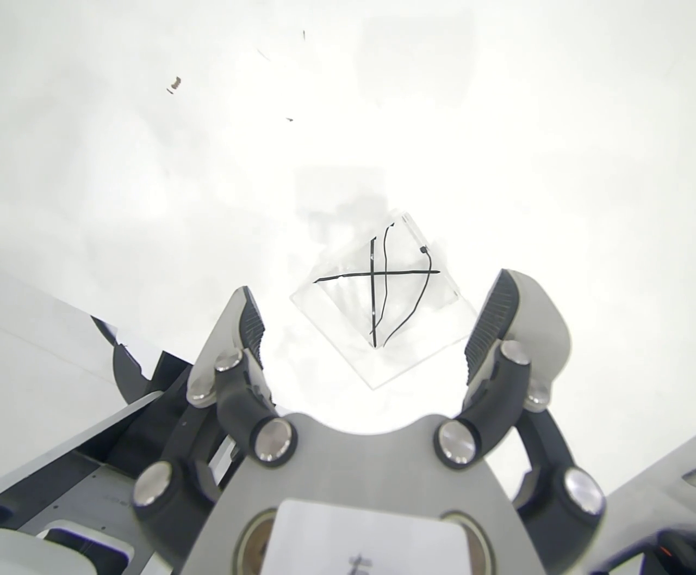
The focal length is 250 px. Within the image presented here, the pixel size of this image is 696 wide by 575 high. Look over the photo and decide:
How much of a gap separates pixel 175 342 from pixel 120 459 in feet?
1.628

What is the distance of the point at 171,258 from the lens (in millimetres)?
199

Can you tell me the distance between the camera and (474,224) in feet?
0.589

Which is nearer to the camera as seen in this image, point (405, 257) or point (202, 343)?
point (405, 257)

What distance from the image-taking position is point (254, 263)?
0.197 m

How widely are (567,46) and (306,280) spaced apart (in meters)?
0.228

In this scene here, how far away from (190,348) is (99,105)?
0.645 ft

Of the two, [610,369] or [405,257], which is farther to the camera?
[610,369]

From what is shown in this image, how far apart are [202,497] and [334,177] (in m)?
0.168

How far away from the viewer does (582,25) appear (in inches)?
5.51

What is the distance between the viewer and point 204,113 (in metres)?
0.165

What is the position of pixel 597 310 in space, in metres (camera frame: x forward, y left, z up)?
(0.196, -0.185, -0.033)

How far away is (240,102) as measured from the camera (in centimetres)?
16.2

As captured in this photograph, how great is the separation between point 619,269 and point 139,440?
0.794m

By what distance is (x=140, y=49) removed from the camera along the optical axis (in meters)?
0.155

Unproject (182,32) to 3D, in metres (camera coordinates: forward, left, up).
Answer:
(0.151, 0.116, 0.147)

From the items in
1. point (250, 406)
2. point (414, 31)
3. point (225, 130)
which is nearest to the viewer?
point (250, 406)

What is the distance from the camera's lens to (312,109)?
0.527 ft

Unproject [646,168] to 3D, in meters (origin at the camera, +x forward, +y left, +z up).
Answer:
(0.162, -0.185, 0.067)

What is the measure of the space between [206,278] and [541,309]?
0.755 feet

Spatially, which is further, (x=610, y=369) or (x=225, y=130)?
(x=610, y=369)

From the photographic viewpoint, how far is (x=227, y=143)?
170 mm

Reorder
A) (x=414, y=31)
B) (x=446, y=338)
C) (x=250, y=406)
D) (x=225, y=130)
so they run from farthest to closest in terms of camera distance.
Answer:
(x=446, y=338) → (x=225, y=130) → (x=414, y=31) → (x=250, y=406)
